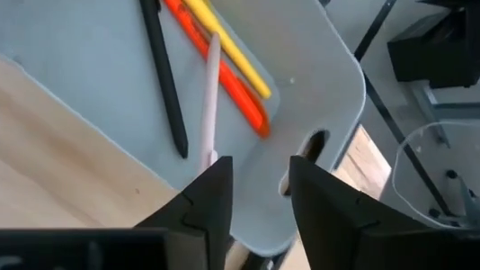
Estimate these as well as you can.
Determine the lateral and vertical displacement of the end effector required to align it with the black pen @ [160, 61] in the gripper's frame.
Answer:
6.4 cm to the left, 2.2 cm up
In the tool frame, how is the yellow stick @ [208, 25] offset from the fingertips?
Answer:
3.2 cm to the left, 4.4 cm up, 13.1 cm forward
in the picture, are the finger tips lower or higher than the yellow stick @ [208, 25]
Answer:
lower
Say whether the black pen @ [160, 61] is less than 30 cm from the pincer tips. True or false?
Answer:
true
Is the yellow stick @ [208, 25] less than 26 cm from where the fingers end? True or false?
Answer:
true
